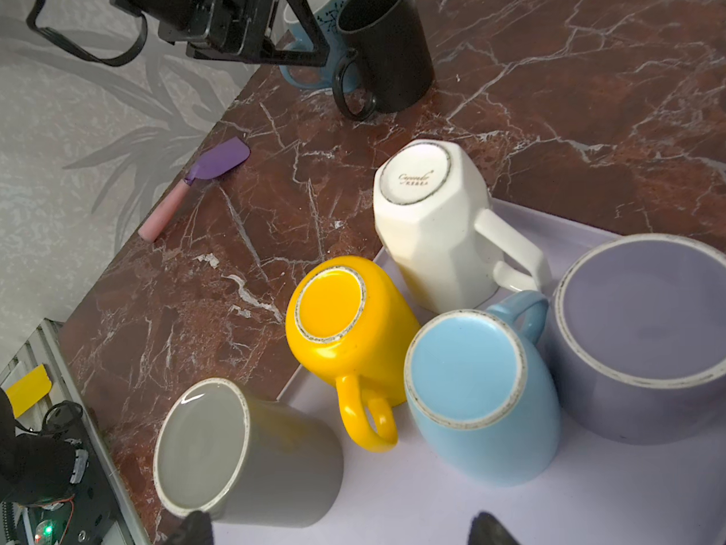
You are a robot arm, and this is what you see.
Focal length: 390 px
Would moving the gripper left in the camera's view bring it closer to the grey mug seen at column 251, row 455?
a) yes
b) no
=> a) yes
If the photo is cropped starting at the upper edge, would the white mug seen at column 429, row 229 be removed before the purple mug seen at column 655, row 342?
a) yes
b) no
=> a) yes
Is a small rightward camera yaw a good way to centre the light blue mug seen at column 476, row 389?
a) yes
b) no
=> a) yes
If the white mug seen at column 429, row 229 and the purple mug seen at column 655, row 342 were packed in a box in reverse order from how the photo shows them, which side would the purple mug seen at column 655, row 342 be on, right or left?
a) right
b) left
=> b) left
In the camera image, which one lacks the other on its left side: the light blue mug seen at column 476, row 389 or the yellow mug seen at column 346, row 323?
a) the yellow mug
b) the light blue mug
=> a) the yellow mug
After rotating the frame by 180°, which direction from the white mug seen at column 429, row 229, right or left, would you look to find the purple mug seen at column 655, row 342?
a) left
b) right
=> a) left
